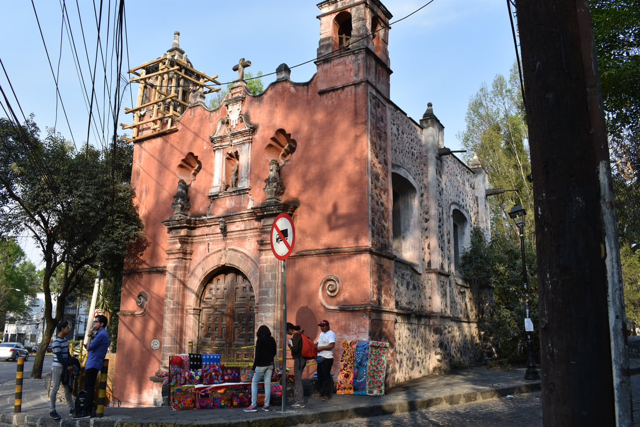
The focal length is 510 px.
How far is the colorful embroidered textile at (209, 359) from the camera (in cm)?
1060.9
